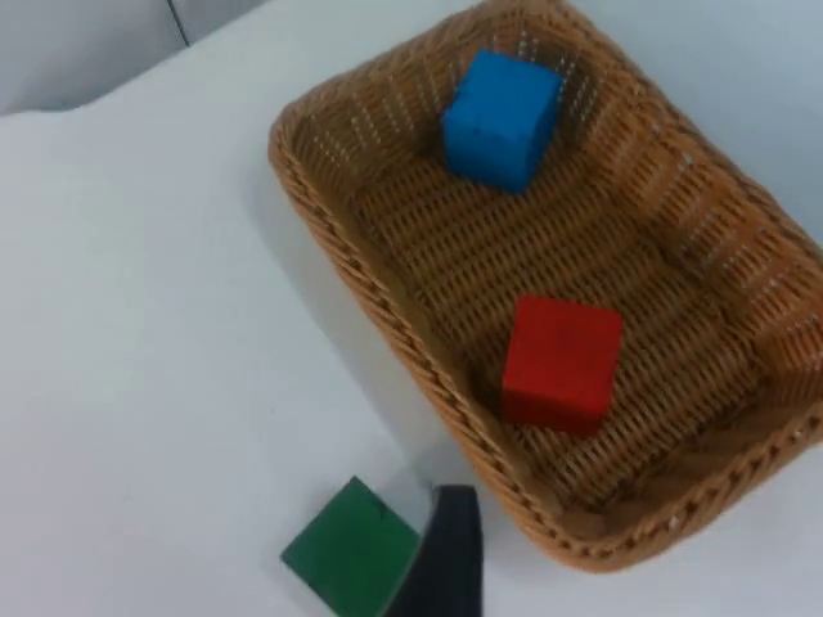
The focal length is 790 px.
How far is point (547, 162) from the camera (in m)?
0.476
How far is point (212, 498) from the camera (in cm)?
41.0
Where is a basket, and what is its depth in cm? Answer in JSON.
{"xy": [635, 221], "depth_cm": 45.5}
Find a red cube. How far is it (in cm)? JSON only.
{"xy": [563, 346], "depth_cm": 37.0}
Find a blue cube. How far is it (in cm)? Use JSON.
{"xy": [502, 116], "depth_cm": 42.5}
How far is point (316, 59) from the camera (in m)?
0.530
